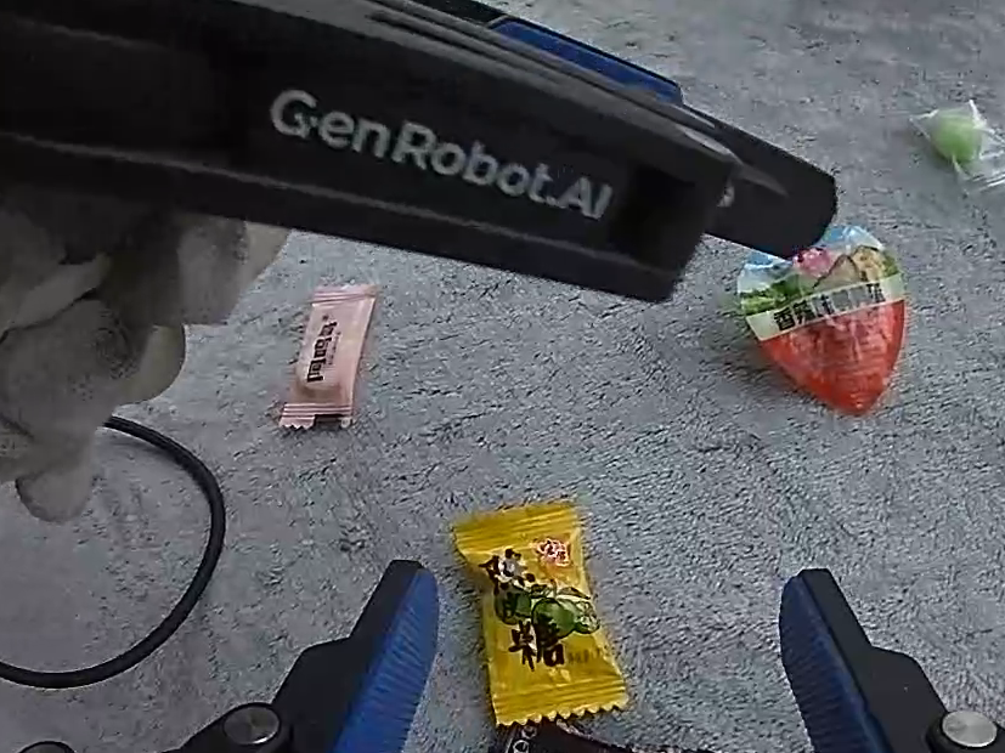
### Width across the yellow candy packet seen at [547, 651], please.
24 mm

### The yellow candy packet seen at [547, 651] and the pink stick packet seen at [338, 317]: which one is nearer to the camera?
the yellow candy packet

